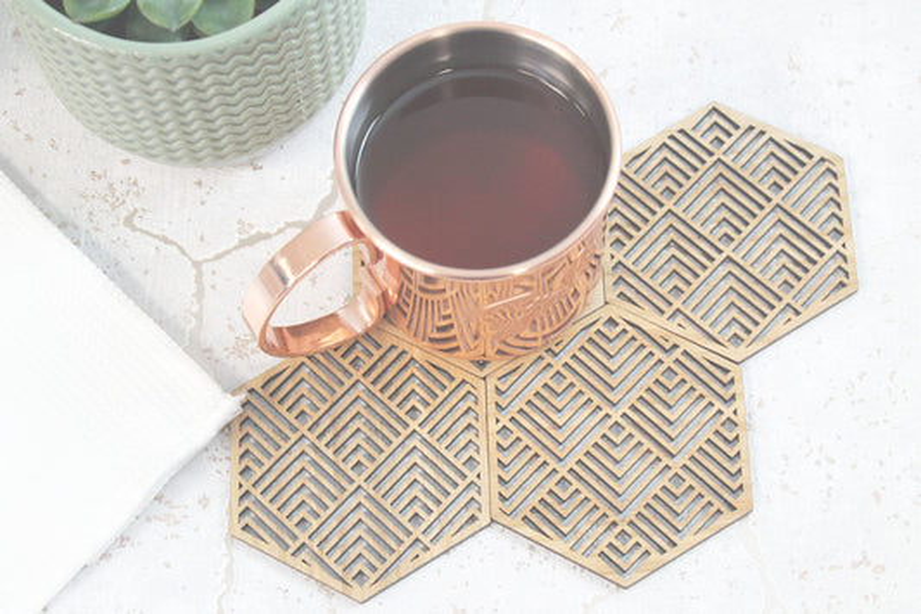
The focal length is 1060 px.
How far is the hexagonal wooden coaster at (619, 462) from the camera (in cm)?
57.3
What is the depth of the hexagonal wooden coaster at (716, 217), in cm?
60.5
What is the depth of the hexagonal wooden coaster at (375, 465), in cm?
57.6
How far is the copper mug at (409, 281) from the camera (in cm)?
50.5
